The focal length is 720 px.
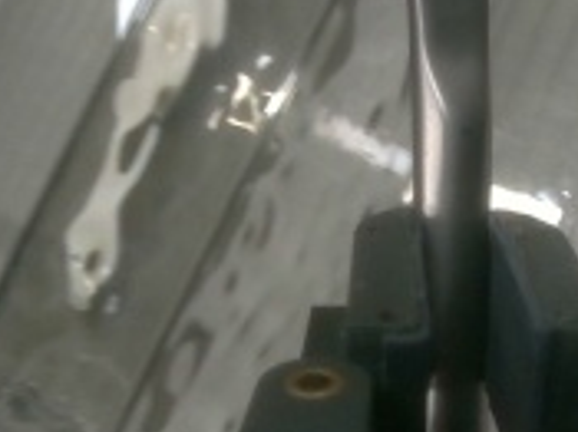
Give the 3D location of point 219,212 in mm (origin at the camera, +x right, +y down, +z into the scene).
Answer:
(-13, -1, 147)

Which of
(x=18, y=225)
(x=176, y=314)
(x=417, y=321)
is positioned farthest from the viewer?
(x=18, y=225)

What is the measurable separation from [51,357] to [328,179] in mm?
80

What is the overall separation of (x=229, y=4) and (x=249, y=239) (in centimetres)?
7.0

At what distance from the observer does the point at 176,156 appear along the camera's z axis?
193 millimetres

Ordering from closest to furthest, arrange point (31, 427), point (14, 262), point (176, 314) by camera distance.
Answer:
point (176, 314) → point (14, 262) → point (31, 427)

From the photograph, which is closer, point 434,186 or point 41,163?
point 434,186

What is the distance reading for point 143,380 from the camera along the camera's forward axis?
0.467 feet

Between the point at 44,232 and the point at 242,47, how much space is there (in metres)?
0.072

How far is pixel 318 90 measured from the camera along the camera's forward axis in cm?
15.3

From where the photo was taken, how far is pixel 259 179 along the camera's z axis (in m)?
0.148

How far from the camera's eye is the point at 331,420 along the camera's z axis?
0.065 metres

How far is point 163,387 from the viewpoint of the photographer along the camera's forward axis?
14.8cm

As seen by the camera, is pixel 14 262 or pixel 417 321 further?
pixel 14 262

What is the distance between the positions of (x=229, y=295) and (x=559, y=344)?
0.307 feet

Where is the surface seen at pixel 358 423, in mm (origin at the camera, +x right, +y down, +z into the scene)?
(6, 19, 64)

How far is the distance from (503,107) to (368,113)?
0.166 ft

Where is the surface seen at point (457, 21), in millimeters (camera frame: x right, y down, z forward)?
(21, -24, 87)

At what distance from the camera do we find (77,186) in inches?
6.66

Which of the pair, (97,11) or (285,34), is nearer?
(285,34)

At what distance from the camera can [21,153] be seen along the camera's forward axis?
279 mm

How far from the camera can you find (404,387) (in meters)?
0.073

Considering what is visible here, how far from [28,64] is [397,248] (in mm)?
240
